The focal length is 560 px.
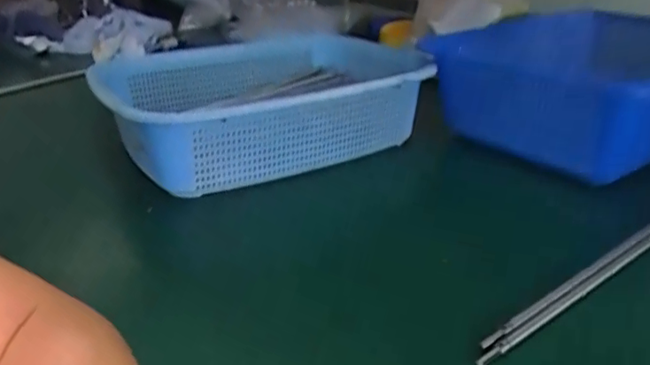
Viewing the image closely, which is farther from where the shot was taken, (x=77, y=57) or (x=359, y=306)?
(x=77, y=57)

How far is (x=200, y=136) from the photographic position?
0.456m

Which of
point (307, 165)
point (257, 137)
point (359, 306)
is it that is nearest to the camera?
point (257, 137)

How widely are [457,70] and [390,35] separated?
244 millimetres

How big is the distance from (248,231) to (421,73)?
0.249 m

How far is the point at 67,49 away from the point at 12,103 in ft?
0.811

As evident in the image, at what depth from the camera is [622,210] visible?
0.530m

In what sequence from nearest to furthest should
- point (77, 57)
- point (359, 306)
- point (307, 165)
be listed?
point (307, 165), point (359, 306), point (77, 57)

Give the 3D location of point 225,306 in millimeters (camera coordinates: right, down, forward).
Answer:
(-120, 150, 674)

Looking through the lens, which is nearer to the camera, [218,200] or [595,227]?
[595,227]

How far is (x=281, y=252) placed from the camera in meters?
0.604

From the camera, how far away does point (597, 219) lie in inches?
21.69

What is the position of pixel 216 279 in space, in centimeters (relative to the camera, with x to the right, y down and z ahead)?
(-12.9, 11.5, 66.6)

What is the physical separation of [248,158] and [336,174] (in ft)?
0.348

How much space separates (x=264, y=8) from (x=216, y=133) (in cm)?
60.3

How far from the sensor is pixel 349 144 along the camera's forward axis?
1.823ft

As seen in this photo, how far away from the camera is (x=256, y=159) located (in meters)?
0.503

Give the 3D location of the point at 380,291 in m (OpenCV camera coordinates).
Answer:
(0.059, 0.118, 0.602)

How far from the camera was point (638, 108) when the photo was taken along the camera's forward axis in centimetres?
54.3

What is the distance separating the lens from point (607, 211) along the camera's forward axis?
53.3 cm

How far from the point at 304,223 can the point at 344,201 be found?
5.0 cm

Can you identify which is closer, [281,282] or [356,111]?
[356,111]

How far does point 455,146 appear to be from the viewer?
1.951 feet
